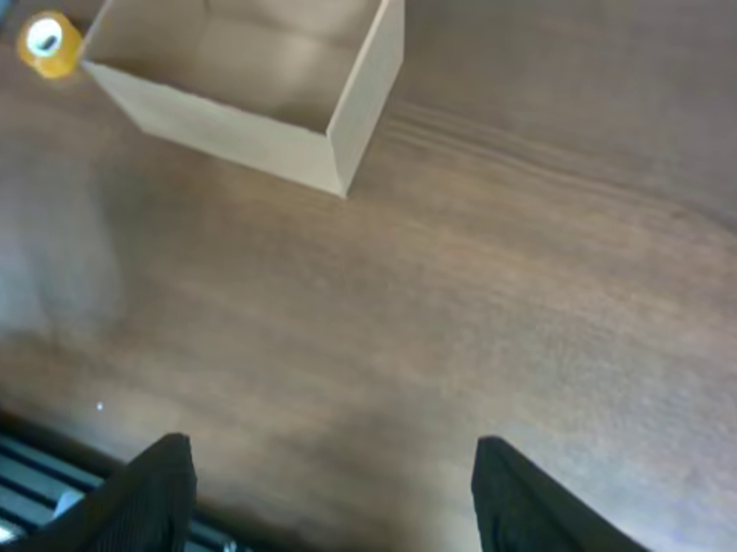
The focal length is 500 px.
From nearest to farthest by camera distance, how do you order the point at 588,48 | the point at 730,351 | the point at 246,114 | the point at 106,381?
the point at 246,114, the point at 730,351, the point at 106,381, the point at 588,48

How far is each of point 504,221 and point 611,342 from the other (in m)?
0.116

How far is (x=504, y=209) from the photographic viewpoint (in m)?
0.393

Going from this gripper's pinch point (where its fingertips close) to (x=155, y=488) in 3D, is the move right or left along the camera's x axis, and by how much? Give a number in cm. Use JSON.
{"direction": "left", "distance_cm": 2.6}

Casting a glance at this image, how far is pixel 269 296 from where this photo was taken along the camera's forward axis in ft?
1.279

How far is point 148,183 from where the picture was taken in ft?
1.372

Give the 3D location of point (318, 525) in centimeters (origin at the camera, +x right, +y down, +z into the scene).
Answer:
(-3.6, 17.7, 35.2)

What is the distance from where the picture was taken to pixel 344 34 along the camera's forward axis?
0.437 meters

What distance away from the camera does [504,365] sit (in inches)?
14.45

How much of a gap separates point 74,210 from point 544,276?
39.4cm

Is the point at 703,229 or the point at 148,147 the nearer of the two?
the point at 703,229

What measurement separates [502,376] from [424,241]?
0.115 m

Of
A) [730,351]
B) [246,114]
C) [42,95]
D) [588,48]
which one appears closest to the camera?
[246,114]

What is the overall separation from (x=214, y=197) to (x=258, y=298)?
0.097 metres

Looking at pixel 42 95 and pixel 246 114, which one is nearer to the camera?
pixel 246 114

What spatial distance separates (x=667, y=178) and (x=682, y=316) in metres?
0.105

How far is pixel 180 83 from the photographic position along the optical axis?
43.8 cm

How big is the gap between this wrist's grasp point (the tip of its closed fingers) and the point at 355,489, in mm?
286

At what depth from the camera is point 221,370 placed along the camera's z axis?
1.245 feet

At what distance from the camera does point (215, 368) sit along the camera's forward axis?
38.0 centimetres

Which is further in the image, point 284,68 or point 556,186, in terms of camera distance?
point 284,68

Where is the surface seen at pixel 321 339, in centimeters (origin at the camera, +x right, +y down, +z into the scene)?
(-3.7, 4.9, 38.0)

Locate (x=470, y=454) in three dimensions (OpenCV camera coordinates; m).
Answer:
(0.071, 0.126, 0.356)

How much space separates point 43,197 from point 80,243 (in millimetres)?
61

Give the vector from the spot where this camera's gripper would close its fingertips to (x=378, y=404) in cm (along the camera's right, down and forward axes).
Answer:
(1.3, 5.9, 27.2)

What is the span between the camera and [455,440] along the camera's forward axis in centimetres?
35.8

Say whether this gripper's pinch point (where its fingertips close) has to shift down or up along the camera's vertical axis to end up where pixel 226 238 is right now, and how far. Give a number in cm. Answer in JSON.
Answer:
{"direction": "up", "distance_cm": 6.5}
